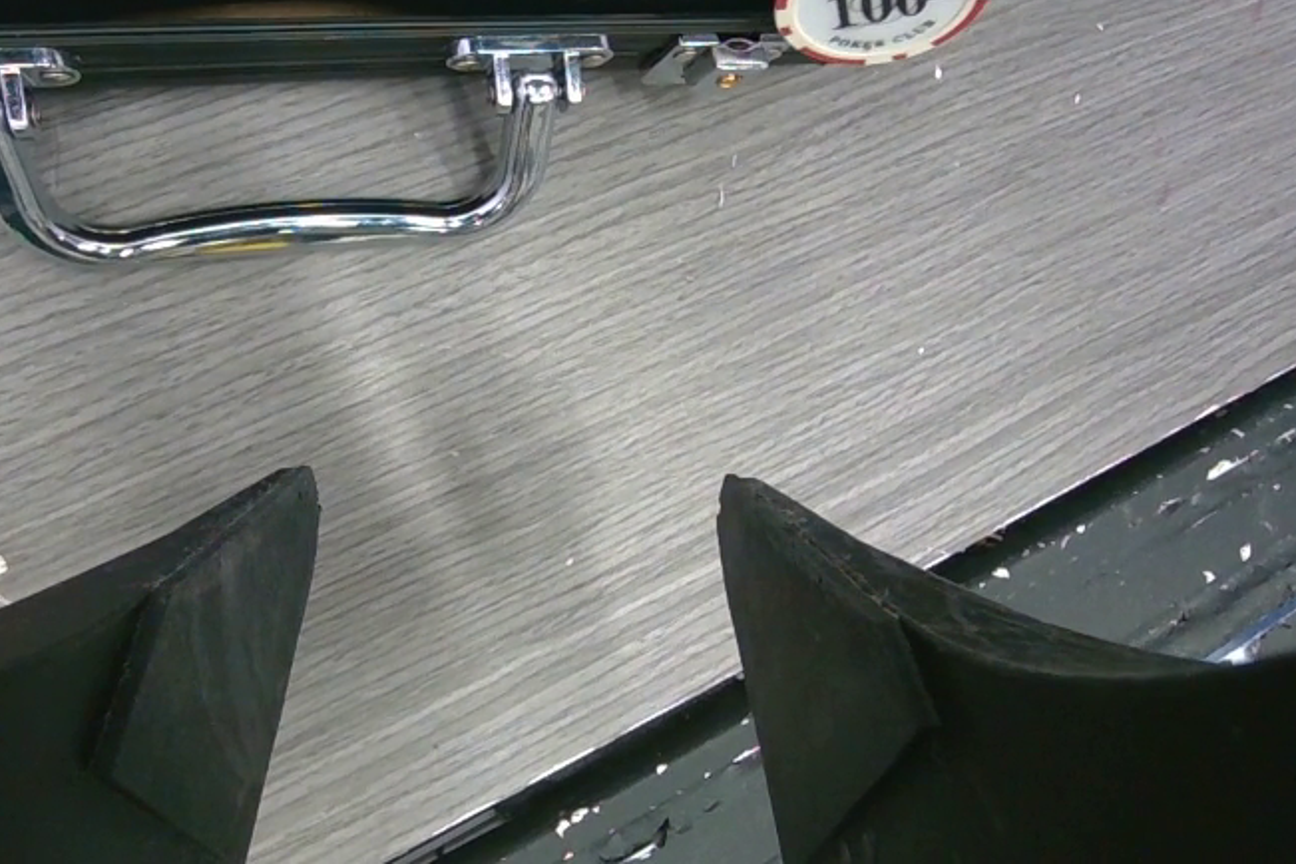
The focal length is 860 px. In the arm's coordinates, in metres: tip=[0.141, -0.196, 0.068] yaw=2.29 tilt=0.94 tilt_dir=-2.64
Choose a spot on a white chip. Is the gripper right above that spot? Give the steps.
White chip: at (855, 22)
Spot straight below the gripper: (447, 474)
Offset right in the image ≈ 0.072 m
Offset up in the image ≈ 0.093 m
Image right, in the arm's axes = (cos(yaw), sin(yaw)) = (cos(2.29), sin(2.29)) = (-0.659, 0.752)
Image up, in the arm's axes = (-sin(yaw), cos(yaw)) = (-0.752, -0.659)
Move = offset right × image right + offset up × image up = 0.072 × (-0.659, 0.752) + 0.093 × (-0.752, -0.659) = (-0.117, -0.007) m
Goal = tip + move = (0.141, -0.196) + (-0.117, -0.007) = (0.024, -0.203) m
Length of the move = √((-0.117)² + (-0.007)²) = 0.117 m
Lined up (within 0.02 m)? 0.117 ≥ 0.02, so no
